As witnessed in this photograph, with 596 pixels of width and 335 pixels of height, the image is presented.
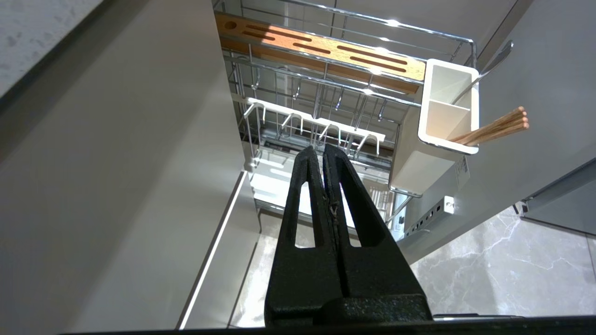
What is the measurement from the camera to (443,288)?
0.82 m

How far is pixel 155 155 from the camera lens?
0.24 m

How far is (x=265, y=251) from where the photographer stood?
2.837ft

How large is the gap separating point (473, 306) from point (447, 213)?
42.5 cm

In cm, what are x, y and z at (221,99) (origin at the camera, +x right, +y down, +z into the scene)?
(-8.6, -8.4, 34.8)

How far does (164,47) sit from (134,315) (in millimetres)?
231

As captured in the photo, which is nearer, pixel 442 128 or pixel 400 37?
pixel 442 128

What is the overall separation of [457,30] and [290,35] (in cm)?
34.1

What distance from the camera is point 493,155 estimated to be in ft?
1.51

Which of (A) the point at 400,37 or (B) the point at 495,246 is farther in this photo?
(B) the point at 495,246

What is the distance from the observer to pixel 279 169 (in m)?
0.80

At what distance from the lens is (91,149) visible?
17.7 centimetres

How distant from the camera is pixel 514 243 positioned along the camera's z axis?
87.4 cm

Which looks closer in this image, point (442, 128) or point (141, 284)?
point (141, 284)

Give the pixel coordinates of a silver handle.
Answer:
(486, 70)

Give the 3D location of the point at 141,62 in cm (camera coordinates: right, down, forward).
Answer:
(-10.3, -7.3, 20.0)

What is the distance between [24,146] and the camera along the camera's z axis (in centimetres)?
13.9

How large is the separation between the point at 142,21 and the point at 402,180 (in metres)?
0.43
